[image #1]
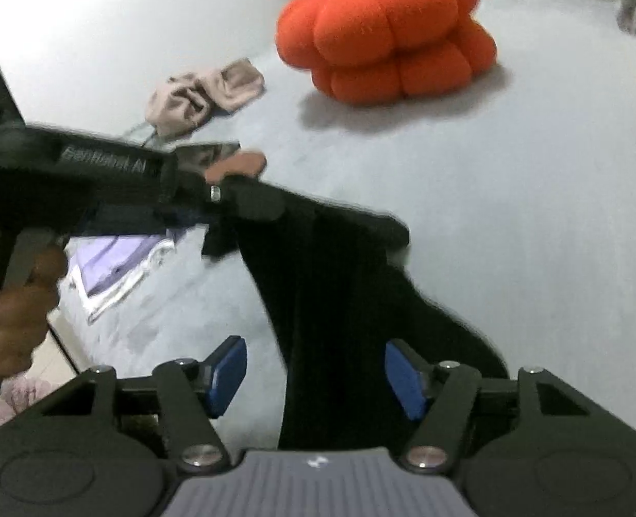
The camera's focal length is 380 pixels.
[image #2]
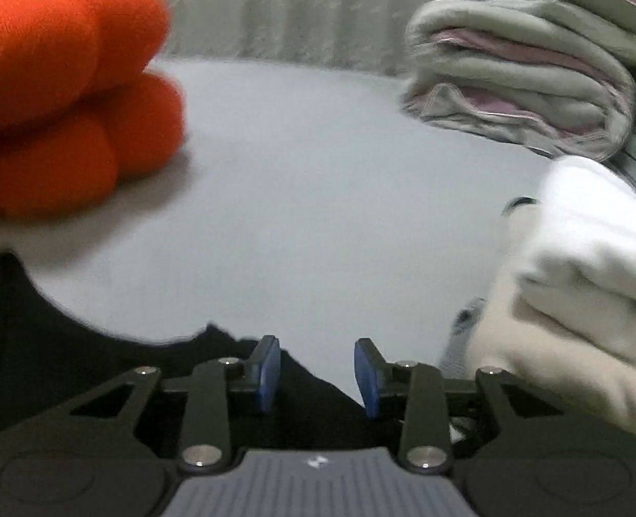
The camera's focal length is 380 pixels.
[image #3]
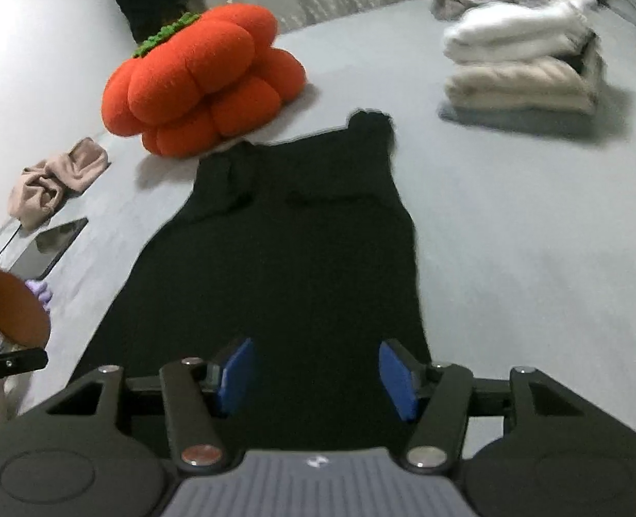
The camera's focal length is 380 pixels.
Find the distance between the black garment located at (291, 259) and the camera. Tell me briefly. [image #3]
Looks like 34 centimetres.
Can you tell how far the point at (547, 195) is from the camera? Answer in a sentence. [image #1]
Its depth is about 32 centimetres.
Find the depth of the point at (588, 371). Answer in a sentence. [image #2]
The point at (588, 371) sits about 12 centimetres away.
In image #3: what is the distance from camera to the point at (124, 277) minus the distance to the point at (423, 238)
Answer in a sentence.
The point at (124, 277) is 13 centimetres farther back.
